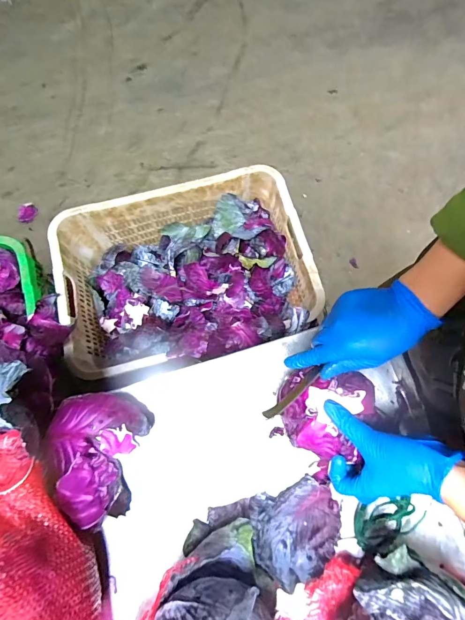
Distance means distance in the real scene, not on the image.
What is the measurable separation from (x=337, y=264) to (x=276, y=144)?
0.620 metres

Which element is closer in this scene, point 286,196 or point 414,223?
point 286,196

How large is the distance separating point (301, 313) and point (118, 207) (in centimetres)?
51.7

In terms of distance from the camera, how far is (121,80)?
1.689m

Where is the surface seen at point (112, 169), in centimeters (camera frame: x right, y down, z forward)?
(-53.1, -62.2, 154.2)

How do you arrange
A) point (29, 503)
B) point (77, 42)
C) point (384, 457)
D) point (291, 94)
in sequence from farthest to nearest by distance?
point (77, 42) > point (291, 94) > point (29, 503) > point (384, 457)

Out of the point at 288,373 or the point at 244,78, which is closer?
the point at 288,373

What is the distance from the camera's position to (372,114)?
159.8 centimetres

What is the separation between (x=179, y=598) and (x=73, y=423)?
0.822 ft

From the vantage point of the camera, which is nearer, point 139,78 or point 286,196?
point 286,196

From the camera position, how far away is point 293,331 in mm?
768

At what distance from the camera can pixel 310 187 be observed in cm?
153.3

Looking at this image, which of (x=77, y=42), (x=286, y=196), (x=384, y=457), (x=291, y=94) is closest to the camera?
(x=384, y=457)

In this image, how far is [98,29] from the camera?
1.740m

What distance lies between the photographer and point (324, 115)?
5.290 ft

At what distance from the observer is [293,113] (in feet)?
5.174

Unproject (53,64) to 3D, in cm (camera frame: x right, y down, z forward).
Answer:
(-86.3, -118.3, 167.4)

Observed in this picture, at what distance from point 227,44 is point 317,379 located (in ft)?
6.331

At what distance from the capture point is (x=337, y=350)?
1.286 ft

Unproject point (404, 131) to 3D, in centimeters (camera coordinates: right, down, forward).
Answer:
(80.3, -83.4, 162.2)

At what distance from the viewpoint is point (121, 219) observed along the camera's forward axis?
0.913m

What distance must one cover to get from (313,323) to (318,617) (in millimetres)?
505

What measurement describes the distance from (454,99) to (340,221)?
929 millimetres
